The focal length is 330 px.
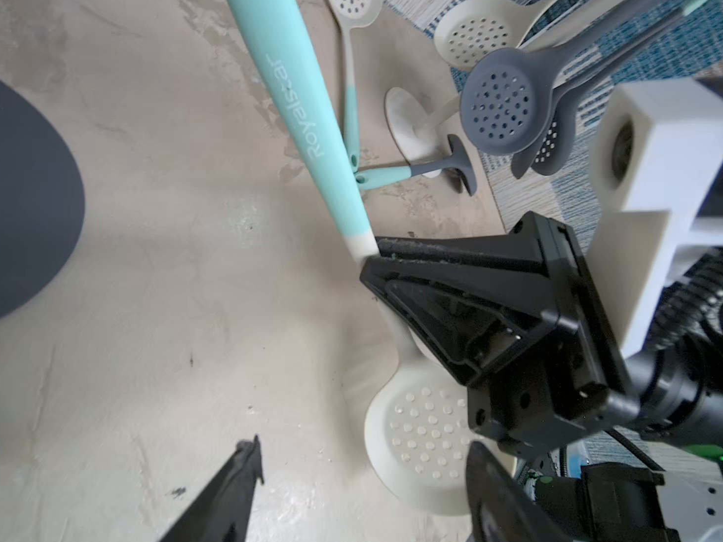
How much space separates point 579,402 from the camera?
0.13 meters

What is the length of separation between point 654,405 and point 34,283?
0.961 feet

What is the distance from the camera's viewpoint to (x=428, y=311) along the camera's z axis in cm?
16.8

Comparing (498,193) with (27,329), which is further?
(498,193)

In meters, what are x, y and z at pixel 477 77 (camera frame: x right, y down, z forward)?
(0.129, -0.201, 0.365)

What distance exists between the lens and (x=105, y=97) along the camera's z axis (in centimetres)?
20.8

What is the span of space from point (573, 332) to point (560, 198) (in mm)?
630

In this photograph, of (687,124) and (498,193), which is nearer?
(687,124)

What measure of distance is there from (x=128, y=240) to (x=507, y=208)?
2.342 ft

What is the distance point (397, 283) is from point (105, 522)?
174 mm

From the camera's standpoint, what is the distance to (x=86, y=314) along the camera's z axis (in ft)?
0.57

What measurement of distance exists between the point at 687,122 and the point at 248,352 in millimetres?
235

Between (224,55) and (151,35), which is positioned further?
(224,55)

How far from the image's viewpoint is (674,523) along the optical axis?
0.968ft

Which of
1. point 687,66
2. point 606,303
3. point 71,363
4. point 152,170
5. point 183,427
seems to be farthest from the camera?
point 687,66

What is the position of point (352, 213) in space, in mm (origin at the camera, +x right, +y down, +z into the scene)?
(-4, -23, 140)

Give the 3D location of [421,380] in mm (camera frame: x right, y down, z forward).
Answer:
(39, 68, 221)

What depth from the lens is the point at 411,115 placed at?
1.642 feet

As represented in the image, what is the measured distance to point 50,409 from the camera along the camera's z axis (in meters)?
0.15

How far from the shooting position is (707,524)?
278 mm

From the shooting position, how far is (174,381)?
194mm

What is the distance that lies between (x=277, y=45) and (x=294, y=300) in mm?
190

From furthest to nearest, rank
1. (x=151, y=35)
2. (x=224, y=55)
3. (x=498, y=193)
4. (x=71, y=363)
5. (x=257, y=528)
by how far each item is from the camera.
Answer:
(x=498, y=193) > (x=224, y=55) > (x=151, y=35) > (x=71, y=363) > (x=257, y=528)
